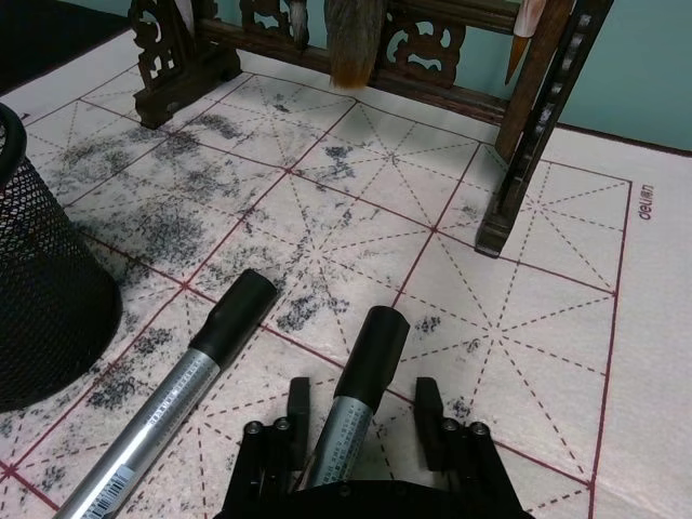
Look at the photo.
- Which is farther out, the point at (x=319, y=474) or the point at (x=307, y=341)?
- The point at (x=307, y=341).
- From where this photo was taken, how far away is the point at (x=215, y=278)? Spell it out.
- Twenty-two centimetres.
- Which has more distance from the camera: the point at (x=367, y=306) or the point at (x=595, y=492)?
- The point at (x=367, y=306).
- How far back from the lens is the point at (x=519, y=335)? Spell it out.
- Twenty centimetres.
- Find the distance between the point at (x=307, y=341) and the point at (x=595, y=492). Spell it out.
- Thirteen centimetres.
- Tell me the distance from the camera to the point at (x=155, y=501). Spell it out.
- Sixteen centimetres.
